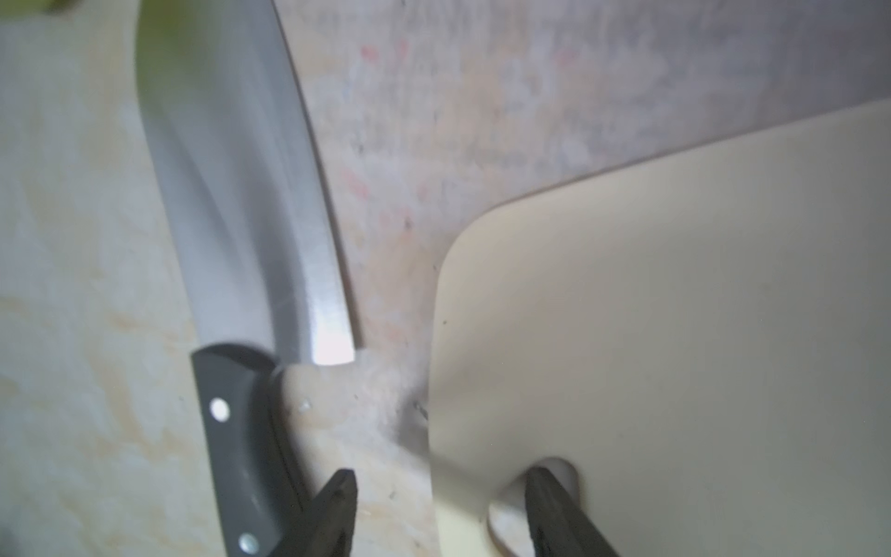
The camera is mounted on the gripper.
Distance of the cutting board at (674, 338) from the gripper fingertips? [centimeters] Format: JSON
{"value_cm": 7.1}

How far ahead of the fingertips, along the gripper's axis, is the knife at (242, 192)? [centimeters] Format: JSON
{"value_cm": 4.9}

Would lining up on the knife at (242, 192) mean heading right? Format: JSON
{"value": false}

